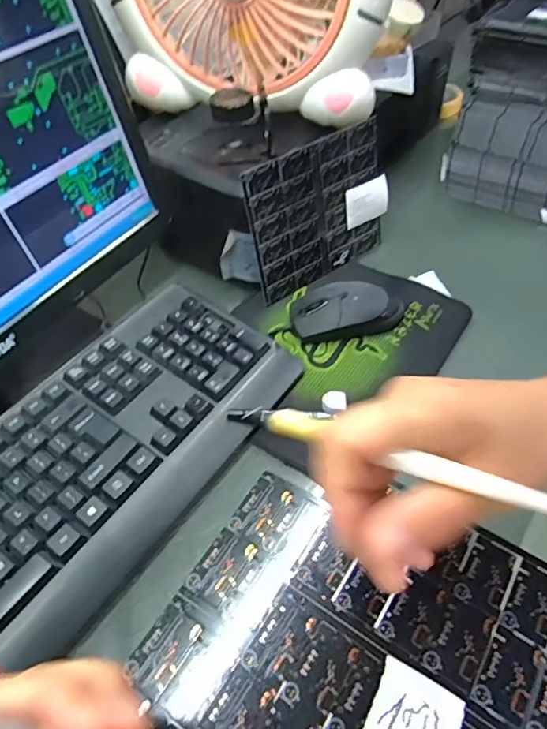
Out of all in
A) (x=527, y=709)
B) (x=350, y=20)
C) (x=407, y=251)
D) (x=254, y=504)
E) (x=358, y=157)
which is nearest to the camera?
(x=527, y=709)

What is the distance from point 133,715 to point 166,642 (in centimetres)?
8.0

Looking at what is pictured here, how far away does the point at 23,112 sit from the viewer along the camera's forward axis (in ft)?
1.199

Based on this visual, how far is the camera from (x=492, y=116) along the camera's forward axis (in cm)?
55.4

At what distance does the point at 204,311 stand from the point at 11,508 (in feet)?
0.745

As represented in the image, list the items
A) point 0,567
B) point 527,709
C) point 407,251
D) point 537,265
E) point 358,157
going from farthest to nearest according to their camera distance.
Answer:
point 407,251 → point 537,265 → point 358,157 → point 0,567 → point 527,709

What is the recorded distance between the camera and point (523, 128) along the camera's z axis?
54.7cm

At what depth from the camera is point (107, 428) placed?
398mm

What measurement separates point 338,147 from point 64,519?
39.5 centimetres

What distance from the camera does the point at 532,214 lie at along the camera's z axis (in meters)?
0.600

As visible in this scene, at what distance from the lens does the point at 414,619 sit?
0.245 m

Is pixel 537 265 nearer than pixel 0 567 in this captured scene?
No

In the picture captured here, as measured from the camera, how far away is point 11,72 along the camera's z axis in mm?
351

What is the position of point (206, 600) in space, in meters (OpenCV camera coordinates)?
(-0.034, 0.122, 0.263)

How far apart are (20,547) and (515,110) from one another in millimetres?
625

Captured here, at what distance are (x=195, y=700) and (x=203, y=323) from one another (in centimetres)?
30.5

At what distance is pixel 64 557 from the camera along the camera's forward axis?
0.342 meters

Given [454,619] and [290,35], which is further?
[290,35]

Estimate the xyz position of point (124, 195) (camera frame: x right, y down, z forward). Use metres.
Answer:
(-0.133, -0.153, 0.455)

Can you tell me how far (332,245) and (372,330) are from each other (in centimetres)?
11.2

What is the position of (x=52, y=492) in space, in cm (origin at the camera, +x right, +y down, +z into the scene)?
(-15.7, 9.1, 36.6)

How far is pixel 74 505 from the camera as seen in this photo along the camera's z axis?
360 mm

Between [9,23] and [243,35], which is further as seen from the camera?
[243,35]
